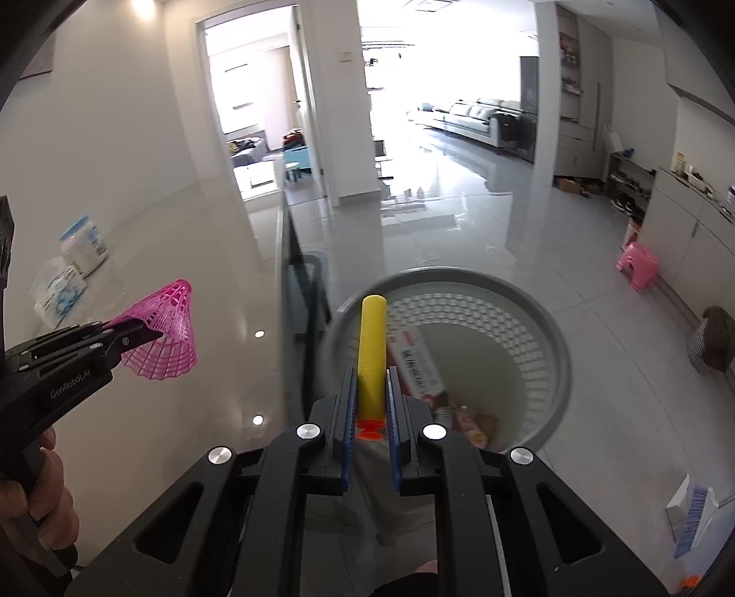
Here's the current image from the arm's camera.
The camera is separated from the basket at (542, 322) by 0.25 meters.
Between the side doorway at (248, 115) and point (505, 267), the more distant from the lens is the side doorway at (248, 115).
Point (409, 296) is at a depth of 0.34 meters.
The actual distance between the basket at (542, 322) and the side doorway at (248, 115) is close to 6.24 meters.
From the viewpoint of this photo, point (509, 154) is 3.52 meters away.
